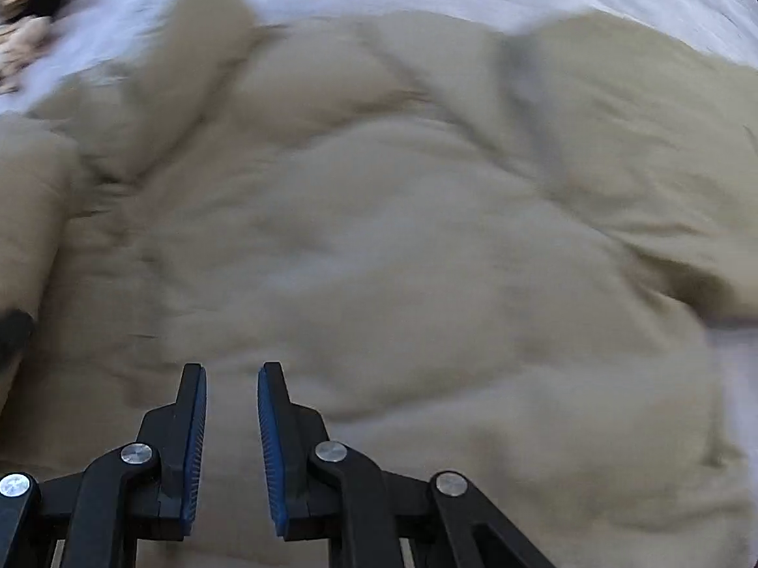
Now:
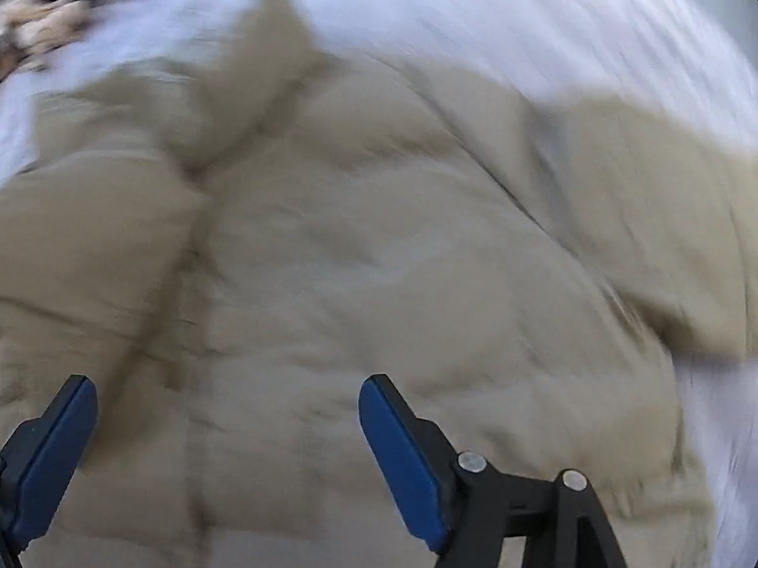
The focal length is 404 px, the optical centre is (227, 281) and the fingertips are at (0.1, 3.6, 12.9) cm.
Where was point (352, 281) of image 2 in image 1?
[308, 273]
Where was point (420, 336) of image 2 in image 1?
[386, 330]
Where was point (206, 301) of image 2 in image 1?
[161, 311]
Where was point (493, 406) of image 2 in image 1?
[476, 409]
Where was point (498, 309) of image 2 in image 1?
[477, 287]
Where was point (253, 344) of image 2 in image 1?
[207, 354]
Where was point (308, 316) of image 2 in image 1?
[261, 318]
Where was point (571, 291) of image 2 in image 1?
[570, 259]
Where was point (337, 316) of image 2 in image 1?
[292, 314]
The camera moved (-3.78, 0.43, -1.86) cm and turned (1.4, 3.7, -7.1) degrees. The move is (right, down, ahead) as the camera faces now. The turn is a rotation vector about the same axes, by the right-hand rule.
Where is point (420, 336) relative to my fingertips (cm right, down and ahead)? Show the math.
In image 1: (386, 330)
Lens distortion: too large to triangulate
Depth by eye ≈ 15.9 cm
Right of the camera ≈ 8.4 cm
Down from the camera ≈ 2.4 cm
From the fingertips = (right, down, depth) - fingertips = (8.4, 2.4, 15.9) - (0.1, 3.6, 12.9) = (8.3, -1.2, 3.0) cm
Between the fingers? no
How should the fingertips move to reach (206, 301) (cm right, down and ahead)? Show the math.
In image 1: (161, 311)
Lens distortion: small
With the camera's turn undone = (161, 311) rotated by (-1.4, -3.7, 7.1) degrees = (130, 311)
Parallax in x = 130 - 206 = -76 px
Pixels from centre = 130 - 227 = -97 px
Depth = (focal length * move right - pixels from centre * move ahead) / parallax = (404 * (-3.78) - (-97) * (-1.86)) / (-76) = (-1527.12 - 180.42) / (-76) = -1707.54 / (-76) = 22.5 cm
Right of the camera = (x - centre x) * depth / focal length = (206 - 227) * 22.5 / 404 = -1.2 cm
Down from the camera = (y - centre y) * depth / focal length = (301 - 281) * 22.5 / 404 = 1.1 cm
From the fingertips = (right, down, depth) - fingertips = (-1.2, 1.1, 22.5) - (0.1, 3.6, 12.9) = (-1.3, -2.5, 9.6) cm
Between the fingers? no
